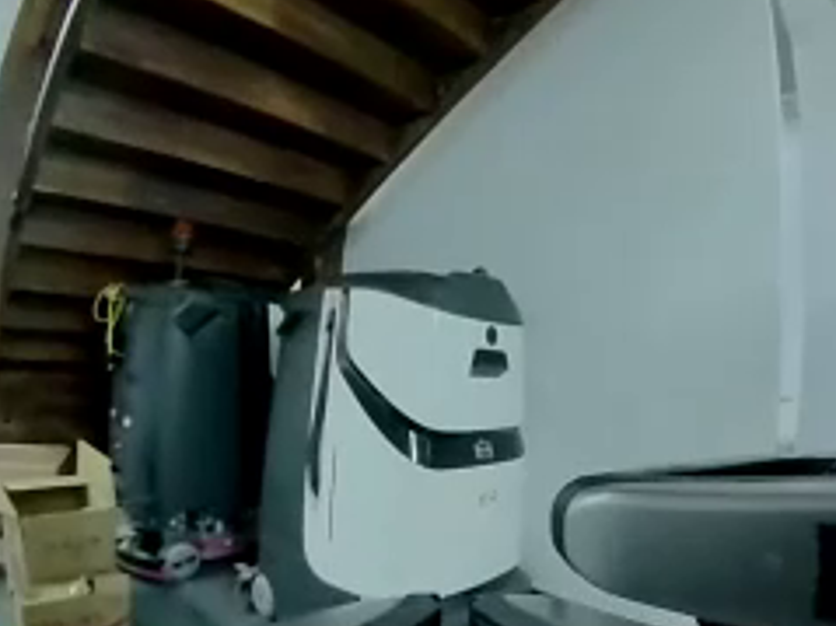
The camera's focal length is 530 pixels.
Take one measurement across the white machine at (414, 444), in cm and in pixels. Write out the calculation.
Real size: about 71.7 cm
Endpoints: (271, 444), (522, 444)
Size in pixels = 522 - 271 = 251 px
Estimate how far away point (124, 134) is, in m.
1.454
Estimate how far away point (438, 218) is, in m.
2.000
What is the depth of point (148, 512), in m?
1.631
